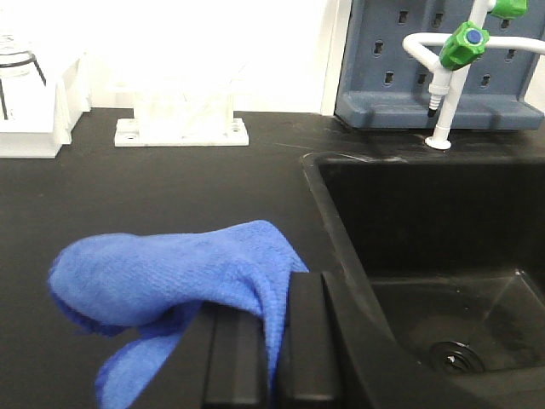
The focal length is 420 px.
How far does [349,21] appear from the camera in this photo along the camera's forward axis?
2.551 feet

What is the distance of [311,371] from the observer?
0.081 m

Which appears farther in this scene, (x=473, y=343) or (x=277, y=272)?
(x=473, y=343)

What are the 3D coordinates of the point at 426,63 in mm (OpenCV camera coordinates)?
(209, -174, 582)

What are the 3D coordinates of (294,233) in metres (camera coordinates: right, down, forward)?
(0.027, 0.053, 0.531)

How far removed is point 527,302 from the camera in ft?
2.782

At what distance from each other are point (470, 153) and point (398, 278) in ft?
0.917

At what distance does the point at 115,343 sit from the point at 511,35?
33.84 inches

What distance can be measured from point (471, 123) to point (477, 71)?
0.120m

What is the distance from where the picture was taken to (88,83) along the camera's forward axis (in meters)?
0.781

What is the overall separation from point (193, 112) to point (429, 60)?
0.369 m

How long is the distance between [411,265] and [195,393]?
84.2cm

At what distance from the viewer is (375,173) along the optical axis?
28.71 inches

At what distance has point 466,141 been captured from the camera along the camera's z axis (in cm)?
80.6

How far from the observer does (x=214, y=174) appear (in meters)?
0.639

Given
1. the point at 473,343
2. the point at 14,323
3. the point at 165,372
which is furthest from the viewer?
the point at 473,343

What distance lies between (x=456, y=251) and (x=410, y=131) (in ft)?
0.845

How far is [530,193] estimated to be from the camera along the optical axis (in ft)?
2.625

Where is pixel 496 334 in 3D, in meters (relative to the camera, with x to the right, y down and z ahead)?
(0.408, 0.263, 0.784)

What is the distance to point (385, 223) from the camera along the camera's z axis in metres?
0.788

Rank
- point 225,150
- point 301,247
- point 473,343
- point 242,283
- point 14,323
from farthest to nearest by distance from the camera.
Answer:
point 473,343
point 225,150
point 301,247
point 14,323
point 242,283

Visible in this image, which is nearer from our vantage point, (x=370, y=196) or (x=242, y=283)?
(x=242, y=283)

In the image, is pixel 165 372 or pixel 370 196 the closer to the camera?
pixel 165 372
